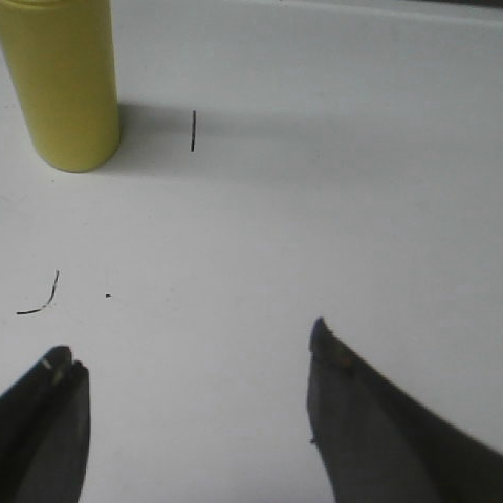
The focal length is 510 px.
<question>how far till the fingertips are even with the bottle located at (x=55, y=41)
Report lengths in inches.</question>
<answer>approx. 7.2 in</answer>
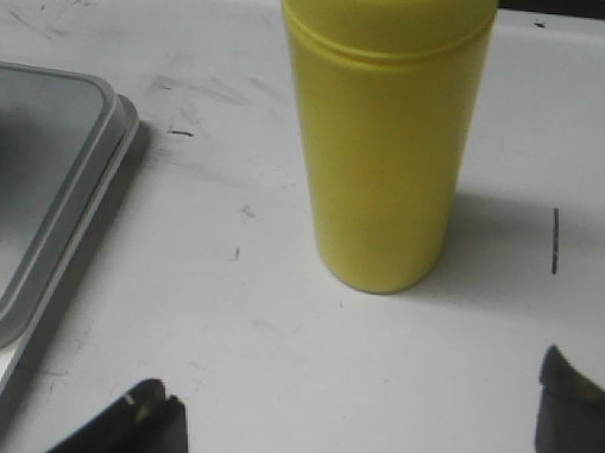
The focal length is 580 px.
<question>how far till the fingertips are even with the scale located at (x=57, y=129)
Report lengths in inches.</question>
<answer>approx. 7.4 in</answer>
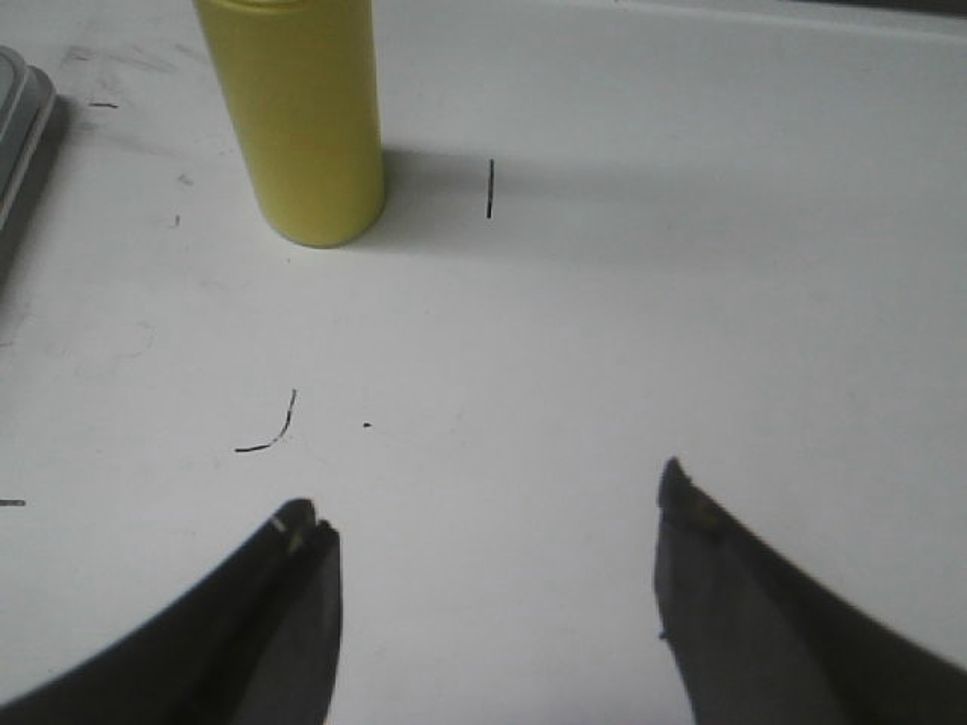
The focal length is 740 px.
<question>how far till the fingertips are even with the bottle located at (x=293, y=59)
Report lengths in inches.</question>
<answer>approx. 7.3 in</answer>
